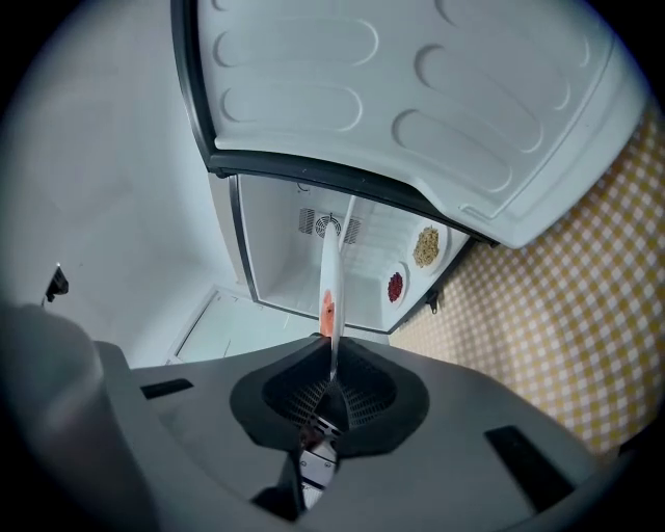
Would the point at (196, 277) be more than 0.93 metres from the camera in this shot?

yes

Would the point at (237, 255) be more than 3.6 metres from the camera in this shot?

no

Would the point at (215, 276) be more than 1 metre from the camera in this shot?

yes

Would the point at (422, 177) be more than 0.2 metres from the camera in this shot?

no

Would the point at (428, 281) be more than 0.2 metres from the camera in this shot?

yes

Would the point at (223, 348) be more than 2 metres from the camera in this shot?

no

